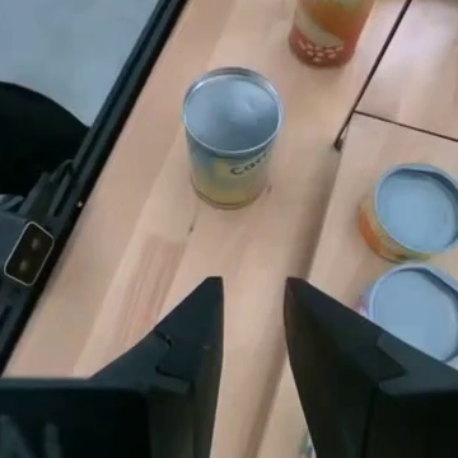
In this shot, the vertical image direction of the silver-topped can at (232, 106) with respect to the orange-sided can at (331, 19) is down.
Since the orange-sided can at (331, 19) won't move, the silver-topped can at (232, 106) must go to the right in the image to meet it.
